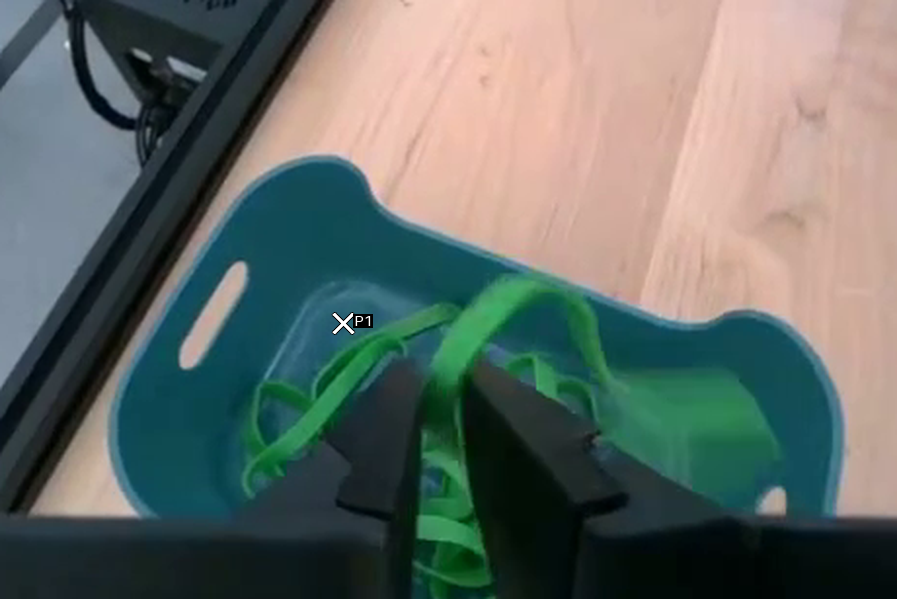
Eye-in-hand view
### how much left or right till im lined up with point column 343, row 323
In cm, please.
Left by 2.4 cm

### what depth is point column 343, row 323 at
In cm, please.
20.8 cm

